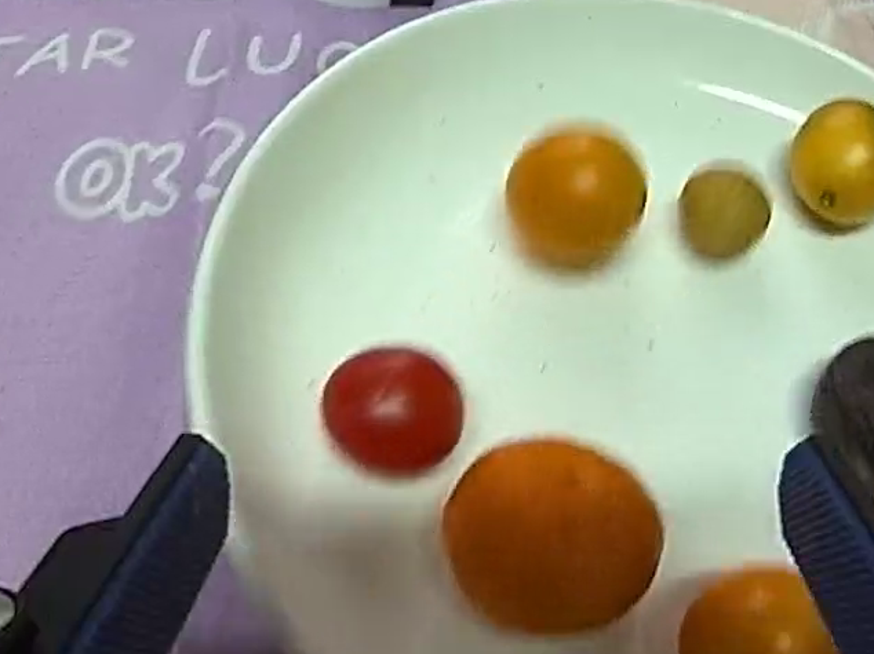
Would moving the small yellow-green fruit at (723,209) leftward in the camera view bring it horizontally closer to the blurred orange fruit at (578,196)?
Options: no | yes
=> yes
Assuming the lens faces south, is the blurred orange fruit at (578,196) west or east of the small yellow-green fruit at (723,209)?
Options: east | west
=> east
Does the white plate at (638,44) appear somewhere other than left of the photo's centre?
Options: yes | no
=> yes
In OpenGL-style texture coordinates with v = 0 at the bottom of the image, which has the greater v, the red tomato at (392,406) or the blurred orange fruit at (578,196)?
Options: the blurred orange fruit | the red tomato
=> the blurred orange fruit
